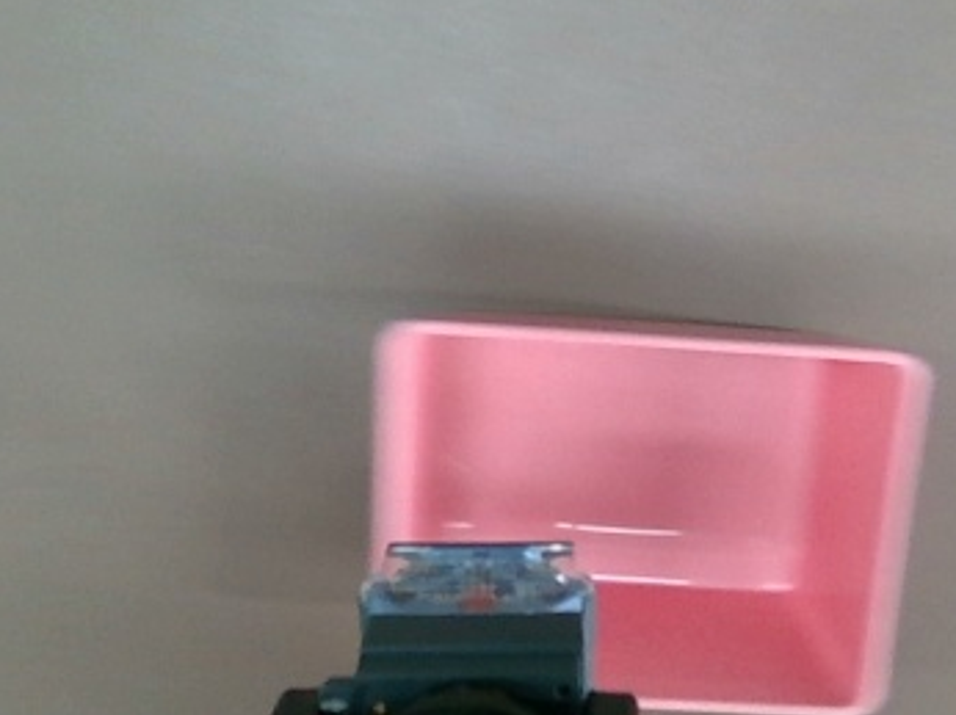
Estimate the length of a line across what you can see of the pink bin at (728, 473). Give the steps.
Physical size ≈ 14.8 cm
Opposite edges: (373, 499), (908, 531)
Size in pixels = √((908 − 373)² + (531 − 499)²) = 536 px
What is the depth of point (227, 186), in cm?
34.4
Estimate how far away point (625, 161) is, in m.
0.34
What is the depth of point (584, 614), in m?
0.16
